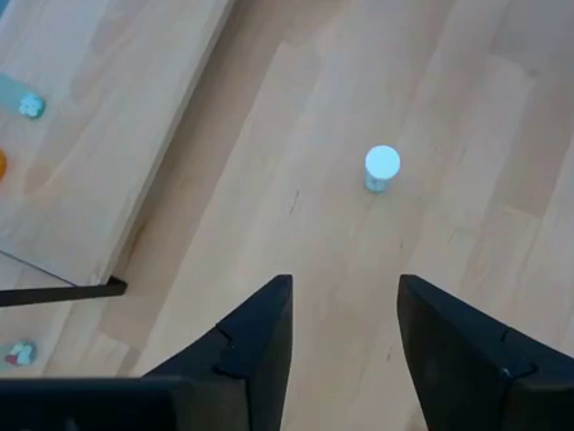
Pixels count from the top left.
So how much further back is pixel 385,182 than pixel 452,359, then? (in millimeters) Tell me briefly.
It's 262 mm deeper.

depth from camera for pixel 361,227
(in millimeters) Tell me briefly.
Looks like 373 mm.

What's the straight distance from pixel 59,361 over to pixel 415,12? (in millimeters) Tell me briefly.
Straight line: 469 mm.

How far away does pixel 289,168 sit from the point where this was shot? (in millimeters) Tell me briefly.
Approximately 390 mm.

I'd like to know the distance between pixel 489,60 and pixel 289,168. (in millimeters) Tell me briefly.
About 212 mm, straight-line.

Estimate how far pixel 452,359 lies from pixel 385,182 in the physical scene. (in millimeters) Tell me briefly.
272 mm or so.

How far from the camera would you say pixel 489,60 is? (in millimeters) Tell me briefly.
Estimated at 383 mm.

